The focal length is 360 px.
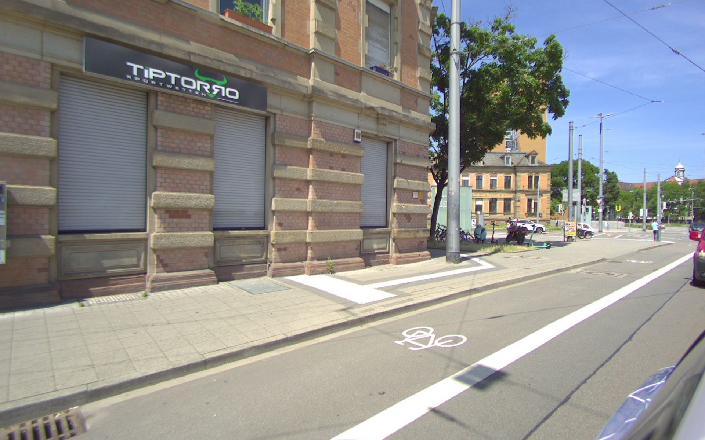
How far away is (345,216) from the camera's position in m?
8.90

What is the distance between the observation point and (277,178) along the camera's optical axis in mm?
7773

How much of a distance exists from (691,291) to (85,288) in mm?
11462

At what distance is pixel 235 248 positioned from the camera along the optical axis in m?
7.26

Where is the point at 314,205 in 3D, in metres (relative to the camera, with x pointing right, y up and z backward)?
(-0.74, 0.21, -8.17)

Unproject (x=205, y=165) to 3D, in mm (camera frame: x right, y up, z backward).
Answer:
(-2598, 887, -6677)

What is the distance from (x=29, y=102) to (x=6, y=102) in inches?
9.2

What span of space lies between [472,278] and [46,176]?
26.4 ft

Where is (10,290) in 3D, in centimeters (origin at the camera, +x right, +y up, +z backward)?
(-458, -98, -495)

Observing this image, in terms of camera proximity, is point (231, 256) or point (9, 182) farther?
point (231, 256)

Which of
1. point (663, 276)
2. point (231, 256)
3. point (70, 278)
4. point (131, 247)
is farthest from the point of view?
point (663, 276)

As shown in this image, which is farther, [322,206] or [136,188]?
[322,206]

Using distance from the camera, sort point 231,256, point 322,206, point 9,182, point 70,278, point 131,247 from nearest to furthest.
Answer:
point 9,182 → point 70,278 → point 131,247 → point 231,256 → point 322,206

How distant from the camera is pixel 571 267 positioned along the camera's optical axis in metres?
11.3

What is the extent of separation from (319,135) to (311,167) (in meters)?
0.74

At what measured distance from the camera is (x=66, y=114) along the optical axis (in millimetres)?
5603

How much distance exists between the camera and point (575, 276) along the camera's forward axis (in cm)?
965

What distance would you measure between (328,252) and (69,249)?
189 inches

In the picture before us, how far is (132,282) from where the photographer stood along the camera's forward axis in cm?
605

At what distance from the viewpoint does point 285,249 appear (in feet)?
26.0

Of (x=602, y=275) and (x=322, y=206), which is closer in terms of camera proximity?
(x=322, y=206)

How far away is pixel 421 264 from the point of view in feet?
32.6

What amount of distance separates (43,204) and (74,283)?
1217 millimetres
